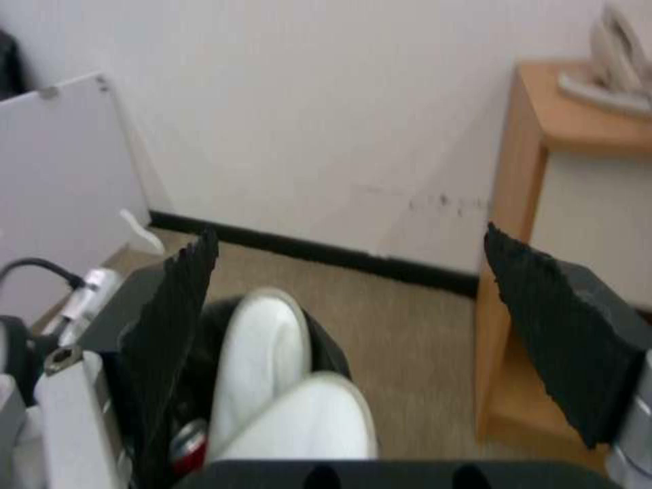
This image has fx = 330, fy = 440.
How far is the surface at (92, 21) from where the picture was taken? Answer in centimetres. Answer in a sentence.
The surface at (92, 21) has a depth from the camera of 93.8 cm.
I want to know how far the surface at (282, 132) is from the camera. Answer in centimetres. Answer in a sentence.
From the look of it, the surface at (282, 132) is 87.8 cm from the camera.
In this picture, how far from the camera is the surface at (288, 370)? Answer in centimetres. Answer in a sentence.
Measured from the camera, the surface at (288, 370) is 30.9 cm away.
